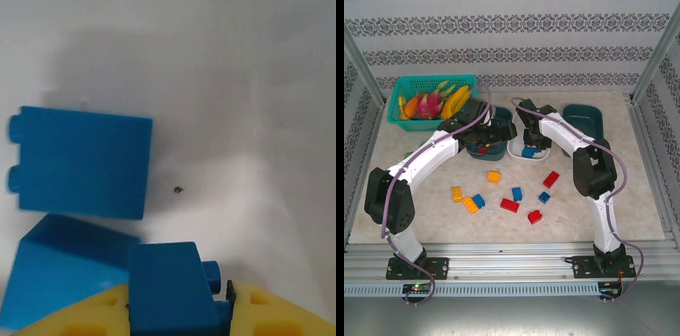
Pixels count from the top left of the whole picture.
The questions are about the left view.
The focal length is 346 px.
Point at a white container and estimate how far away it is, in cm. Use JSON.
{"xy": [267, 92], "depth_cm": 13.2}
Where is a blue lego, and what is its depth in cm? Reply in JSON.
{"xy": [172, 306], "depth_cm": 7.4}
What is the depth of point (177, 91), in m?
0.132
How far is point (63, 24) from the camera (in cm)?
12.5
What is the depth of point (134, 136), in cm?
10.3
